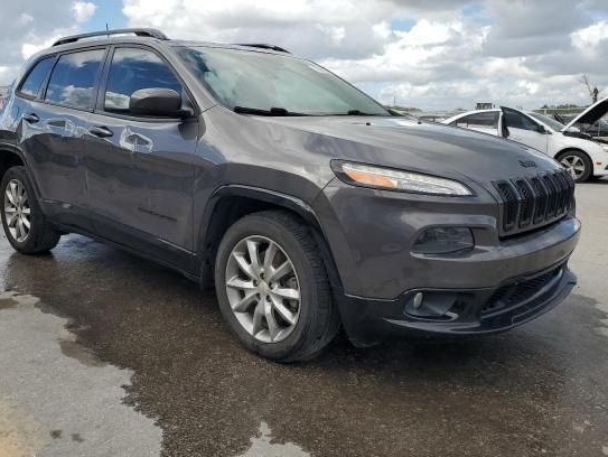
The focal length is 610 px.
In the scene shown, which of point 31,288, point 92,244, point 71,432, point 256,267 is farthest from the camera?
point 92,244

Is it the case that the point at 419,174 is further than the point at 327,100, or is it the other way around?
the point at 327,100

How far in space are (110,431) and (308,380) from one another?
39.5 inches

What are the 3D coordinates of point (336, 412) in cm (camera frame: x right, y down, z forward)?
(15, 84, 279)

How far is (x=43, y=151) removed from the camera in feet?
15.3

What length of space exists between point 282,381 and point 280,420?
14.7 inches

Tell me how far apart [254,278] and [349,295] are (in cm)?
61

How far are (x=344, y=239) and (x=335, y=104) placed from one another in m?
1.52

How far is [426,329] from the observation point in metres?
2.75

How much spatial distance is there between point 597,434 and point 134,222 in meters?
2.79

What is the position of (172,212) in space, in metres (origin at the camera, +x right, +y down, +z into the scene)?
(-0.77, -0.10, 3.56)

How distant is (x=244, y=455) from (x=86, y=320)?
71.5 inches

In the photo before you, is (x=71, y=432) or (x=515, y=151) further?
(x=515, y=151)

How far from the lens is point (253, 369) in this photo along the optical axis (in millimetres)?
3190

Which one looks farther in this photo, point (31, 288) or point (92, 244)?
point (92, 244)

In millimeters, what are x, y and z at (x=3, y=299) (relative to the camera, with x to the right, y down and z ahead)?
(-2096, 497, 4168)

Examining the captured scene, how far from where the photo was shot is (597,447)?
2.58 metres

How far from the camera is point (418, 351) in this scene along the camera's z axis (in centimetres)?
350

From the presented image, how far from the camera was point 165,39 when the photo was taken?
4.02 meters

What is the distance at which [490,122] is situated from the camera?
1223 cm

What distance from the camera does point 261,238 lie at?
3.13 m

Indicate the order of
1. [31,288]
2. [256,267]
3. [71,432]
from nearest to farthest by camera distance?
[71,432], [256,267], [31,288]

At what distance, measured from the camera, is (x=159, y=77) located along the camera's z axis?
3.80 m
